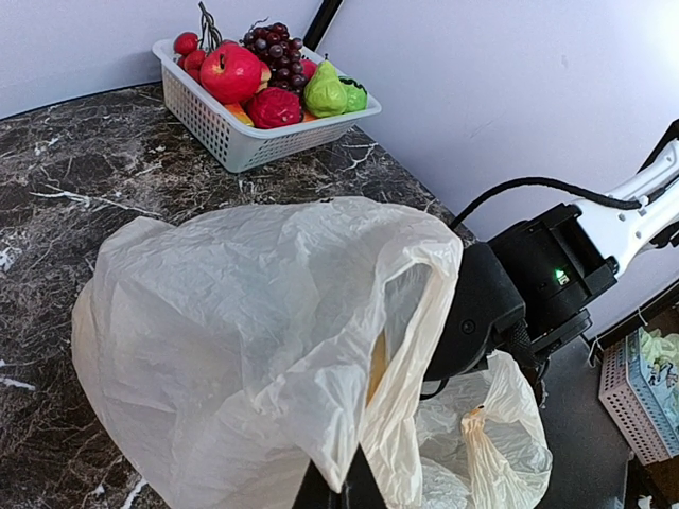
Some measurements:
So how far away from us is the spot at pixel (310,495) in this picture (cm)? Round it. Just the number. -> 6
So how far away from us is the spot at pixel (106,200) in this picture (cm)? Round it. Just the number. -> 37
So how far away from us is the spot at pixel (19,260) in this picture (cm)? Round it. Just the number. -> 27
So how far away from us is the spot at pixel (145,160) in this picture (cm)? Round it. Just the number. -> 43
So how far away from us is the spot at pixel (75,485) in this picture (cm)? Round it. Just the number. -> 20
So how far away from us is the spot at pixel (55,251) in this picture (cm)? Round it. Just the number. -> 30
